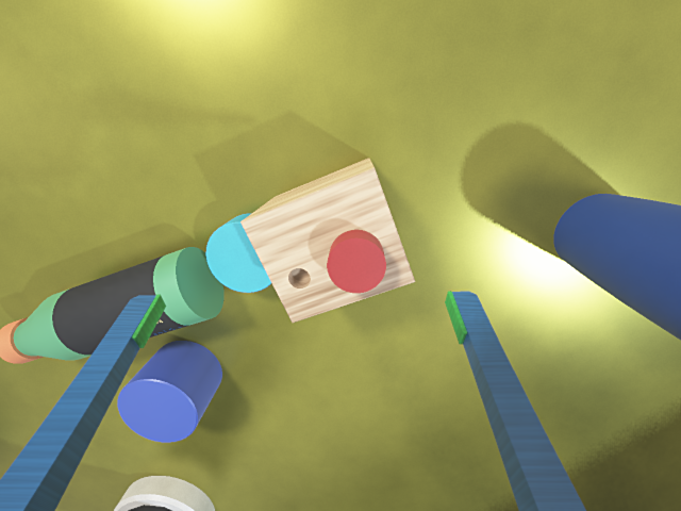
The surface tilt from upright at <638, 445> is 90 deg.
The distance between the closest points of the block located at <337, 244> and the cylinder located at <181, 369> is 105 mm.
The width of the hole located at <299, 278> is 11 mm.
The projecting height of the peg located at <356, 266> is 13 mm.
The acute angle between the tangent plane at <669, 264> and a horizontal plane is 90 deg.
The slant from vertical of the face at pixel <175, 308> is 82 deg.
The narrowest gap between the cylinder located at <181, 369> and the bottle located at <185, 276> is 20 mm.
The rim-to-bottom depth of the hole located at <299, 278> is 8 mm.
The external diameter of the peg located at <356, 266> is 25 mm.
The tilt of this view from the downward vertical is 20 deg.
